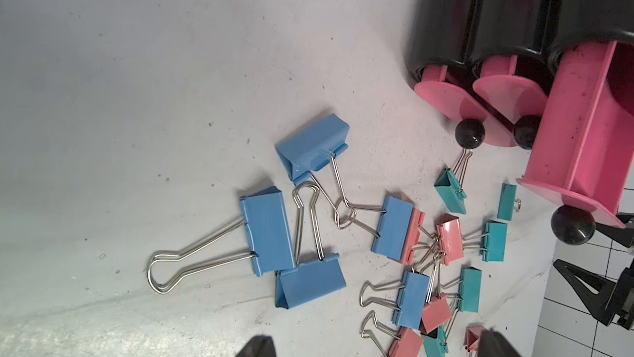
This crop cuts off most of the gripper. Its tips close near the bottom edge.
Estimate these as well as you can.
Please report the distance between the lens and the clip seen at [264, 219]. Use a full sentence.
=> Relative to the camera, the clip seen at [264, 219] sits at a depth of 20.5 cm.
is the clip seen at [264, 219] more right than the gripper fingers
(yes/no)
=> no
